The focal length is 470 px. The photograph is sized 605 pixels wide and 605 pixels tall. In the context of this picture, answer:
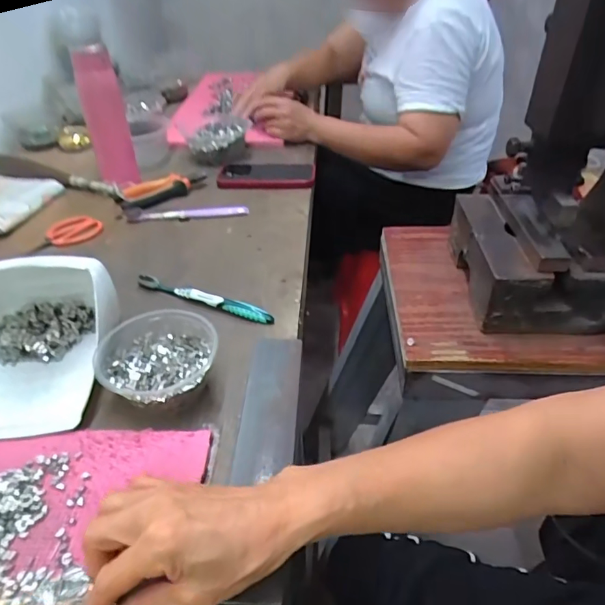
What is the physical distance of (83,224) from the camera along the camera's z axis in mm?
698

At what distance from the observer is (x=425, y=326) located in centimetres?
56.7

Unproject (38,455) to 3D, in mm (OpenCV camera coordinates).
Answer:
(-216, 125, 386)

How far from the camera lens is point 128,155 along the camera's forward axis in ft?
2.553

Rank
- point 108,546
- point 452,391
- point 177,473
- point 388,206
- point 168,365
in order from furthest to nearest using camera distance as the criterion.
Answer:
point 388,206 → point 452,391 → point 168,365 → point 177,473 → point 108,546

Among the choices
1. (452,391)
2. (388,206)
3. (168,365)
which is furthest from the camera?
(388,206)

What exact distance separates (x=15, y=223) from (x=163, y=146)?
1.071 feet

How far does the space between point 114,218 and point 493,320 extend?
21.76 inches

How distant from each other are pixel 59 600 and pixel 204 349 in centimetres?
21.7

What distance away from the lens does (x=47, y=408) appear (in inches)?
16.75

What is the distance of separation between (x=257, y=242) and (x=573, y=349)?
0.411 meters

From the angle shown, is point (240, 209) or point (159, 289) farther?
point (240, 209)

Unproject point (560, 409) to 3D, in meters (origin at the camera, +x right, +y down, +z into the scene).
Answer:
(0.180, 0.075, 0.329)

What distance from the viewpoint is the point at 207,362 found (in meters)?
0.430

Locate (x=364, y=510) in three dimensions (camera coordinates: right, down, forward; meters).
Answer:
(0.040, 0.133, 0.301)

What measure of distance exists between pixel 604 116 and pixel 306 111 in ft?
1.896

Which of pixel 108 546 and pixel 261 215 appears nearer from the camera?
pixel 108 546

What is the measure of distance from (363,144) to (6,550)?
84.6 centimetres

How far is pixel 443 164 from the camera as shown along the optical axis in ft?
3.441

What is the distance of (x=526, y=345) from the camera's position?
53.8 centimetres

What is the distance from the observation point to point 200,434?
1.311ft

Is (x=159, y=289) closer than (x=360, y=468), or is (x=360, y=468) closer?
(x=360, y=468)

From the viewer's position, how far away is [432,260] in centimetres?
68.7
